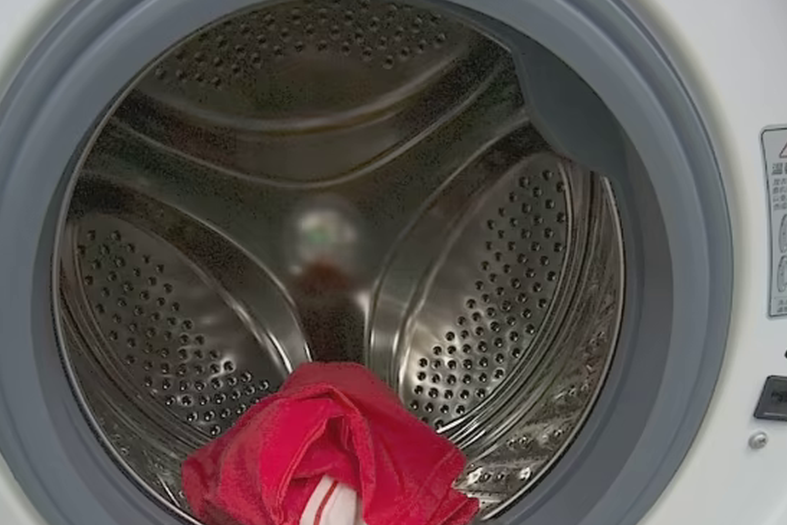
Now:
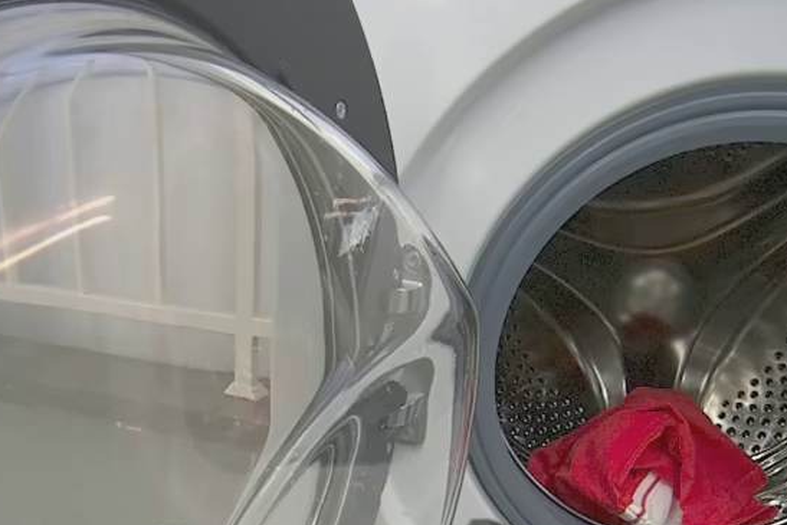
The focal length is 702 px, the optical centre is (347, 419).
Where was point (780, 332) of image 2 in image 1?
[470, 276]
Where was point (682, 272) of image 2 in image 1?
[355, 212]
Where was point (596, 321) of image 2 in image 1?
[261, 275]
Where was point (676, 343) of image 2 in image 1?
[360, 296]
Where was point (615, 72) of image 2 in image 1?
out of view
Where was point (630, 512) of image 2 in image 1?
out of view
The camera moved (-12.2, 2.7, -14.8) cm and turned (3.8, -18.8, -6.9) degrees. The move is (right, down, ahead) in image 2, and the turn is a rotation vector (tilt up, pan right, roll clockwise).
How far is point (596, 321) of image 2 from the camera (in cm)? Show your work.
Match in image 1: (261, 275)
Lens distortion: small
Corrected for the turn = (261, 275) rotated by (-3.8, 18.8, 6.9) degrees = (508, 326)
Parallax in x = 508 - 596 = -88 px
Pixels from centre = 508 - 347 = 161 px
Depth = (focal length * move right - pixels from centre * move ahead) / parallax = (702 * (-12.2) - 161 * (-14.8)) / (-88) = (-8564.4 - (-2382.8)) / (-88) = -6181.6 / (-88) = 70.2 cm
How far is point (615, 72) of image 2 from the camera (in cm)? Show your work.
Match in image 1: out of view, so can't triangulate
Depth by eye ≈ 37.8 cm
